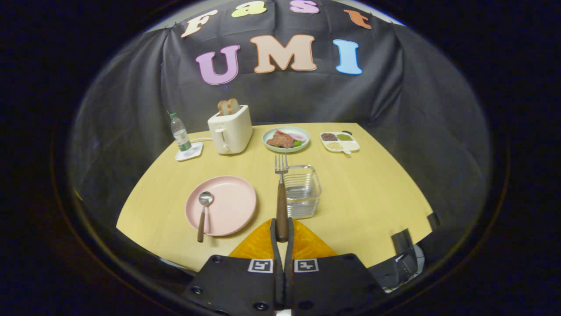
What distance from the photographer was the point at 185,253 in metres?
0.218

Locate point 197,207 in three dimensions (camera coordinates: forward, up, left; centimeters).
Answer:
(34.8, -14.8, 25.4)

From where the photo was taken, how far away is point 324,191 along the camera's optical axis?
39.5 centimetres

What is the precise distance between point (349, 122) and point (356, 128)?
93 mm

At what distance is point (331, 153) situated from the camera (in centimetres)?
54.8

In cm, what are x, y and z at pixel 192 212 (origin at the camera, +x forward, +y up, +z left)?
(32.8, -15.8, 26.1)

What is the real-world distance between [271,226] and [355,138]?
671mm

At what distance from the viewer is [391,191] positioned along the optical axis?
36.4cm

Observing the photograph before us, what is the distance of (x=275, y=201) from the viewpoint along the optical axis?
0.382 metres

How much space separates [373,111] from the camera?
730mm

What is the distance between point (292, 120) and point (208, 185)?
658mm

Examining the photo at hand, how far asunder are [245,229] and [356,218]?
0.281 m

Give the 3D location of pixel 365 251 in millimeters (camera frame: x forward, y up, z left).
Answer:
(228, -229, -185)

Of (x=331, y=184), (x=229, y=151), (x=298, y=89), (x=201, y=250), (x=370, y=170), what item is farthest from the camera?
(x=298, y=89)

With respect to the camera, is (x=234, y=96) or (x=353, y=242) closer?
(x=353, y=242)

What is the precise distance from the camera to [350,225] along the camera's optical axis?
29.4cm

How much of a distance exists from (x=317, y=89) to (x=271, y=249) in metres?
0.859

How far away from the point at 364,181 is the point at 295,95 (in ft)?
2.109

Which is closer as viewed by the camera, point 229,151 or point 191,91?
point 229,151

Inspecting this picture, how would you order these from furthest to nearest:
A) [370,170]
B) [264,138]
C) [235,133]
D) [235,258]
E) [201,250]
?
1. [264,138]
2. [235,133]
3. [370,170]
4. [201,250]
5. [235,258]

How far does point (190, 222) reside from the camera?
289 mm

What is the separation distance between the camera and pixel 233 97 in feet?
2.448

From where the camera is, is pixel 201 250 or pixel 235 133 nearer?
pixel 201 250
